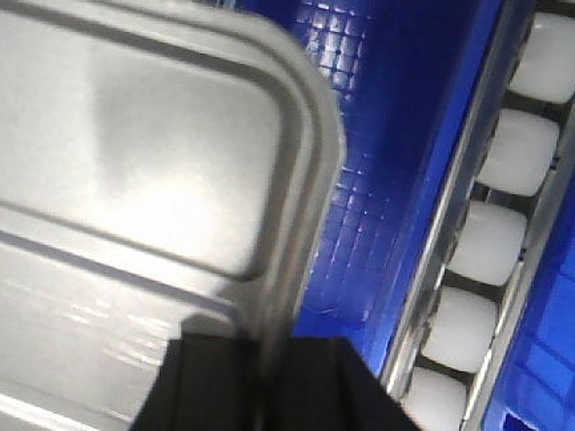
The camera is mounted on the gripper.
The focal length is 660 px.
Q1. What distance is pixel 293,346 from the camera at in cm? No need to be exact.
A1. approx. 11 cm

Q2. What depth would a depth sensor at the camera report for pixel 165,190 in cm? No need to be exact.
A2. approx. 12 cm

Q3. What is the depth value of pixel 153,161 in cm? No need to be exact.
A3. approx. 12 cm

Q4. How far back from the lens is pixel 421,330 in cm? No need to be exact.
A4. approx. 27 cm

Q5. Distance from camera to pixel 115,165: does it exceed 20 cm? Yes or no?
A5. no

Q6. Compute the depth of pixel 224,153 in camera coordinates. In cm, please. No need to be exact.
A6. approx. 12 cm

